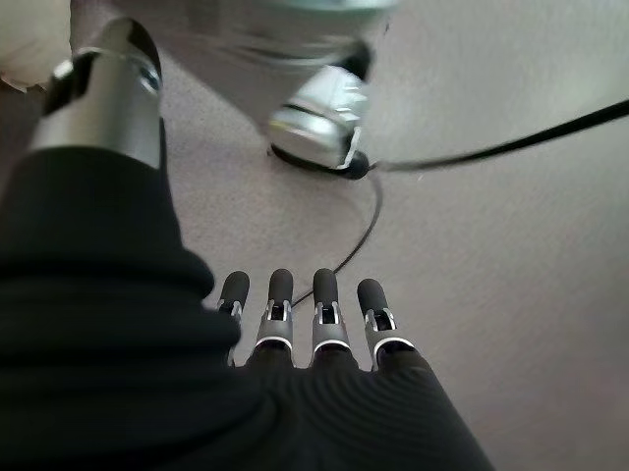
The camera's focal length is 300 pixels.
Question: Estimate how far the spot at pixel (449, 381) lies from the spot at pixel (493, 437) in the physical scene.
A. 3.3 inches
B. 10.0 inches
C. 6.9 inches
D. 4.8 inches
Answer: A. 3.3 inches

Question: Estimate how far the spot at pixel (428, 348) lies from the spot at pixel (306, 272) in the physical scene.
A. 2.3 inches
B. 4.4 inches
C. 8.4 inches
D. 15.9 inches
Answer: C. 8.4 inches

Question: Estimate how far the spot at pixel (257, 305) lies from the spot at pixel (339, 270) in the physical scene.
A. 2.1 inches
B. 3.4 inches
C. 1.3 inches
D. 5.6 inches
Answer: D. 5.6 inches

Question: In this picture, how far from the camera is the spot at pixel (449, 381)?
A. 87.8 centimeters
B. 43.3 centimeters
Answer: B. 43.3 centimeters

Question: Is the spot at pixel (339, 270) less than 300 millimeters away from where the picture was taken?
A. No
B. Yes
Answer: A. No

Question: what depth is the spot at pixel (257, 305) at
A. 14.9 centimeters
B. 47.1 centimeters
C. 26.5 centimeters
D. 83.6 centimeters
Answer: B. 47.1 centimeters

